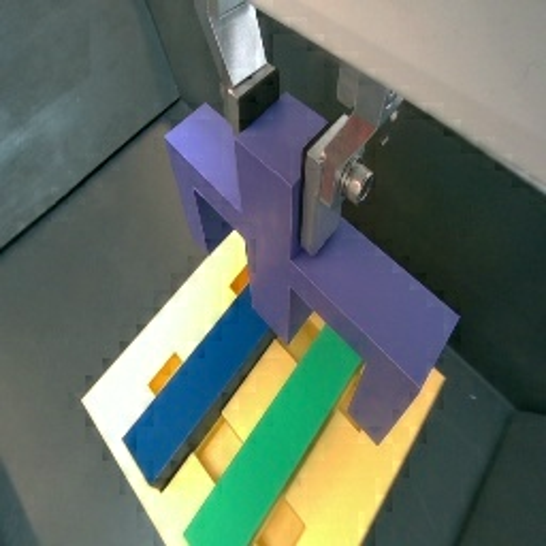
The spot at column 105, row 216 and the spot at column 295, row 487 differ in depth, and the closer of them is the spot at column 295, row 487.
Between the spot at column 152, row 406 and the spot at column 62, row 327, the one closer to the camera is the spot at column 152, row 406.
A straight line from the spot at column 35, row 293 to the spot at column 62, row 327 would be 6 centimeters long.
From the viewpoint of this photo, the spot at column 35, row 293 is 40 centimeters away.
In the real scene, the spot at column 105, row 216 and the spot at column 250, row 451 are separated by 32 centimeters, point to point.
